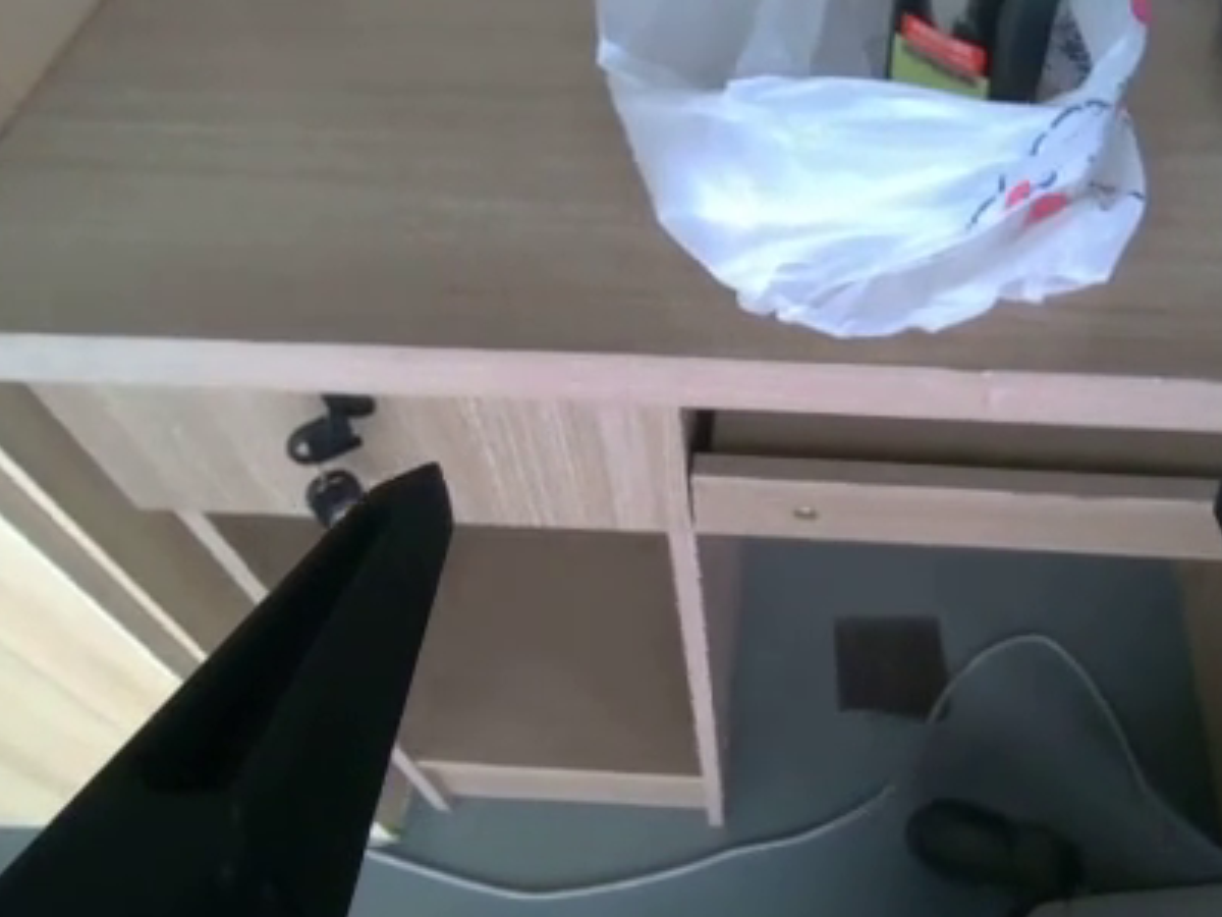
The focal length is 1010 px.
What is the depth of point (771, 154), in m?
0.344
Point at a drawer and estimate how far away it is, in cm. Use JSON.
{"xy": [557, 466], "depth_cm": 47.4}
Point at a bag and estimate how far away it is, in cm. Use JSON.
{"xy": [890, 206], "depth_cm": 34.8}
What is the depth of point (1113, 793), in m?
0.987
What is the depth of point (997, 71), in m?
0.415
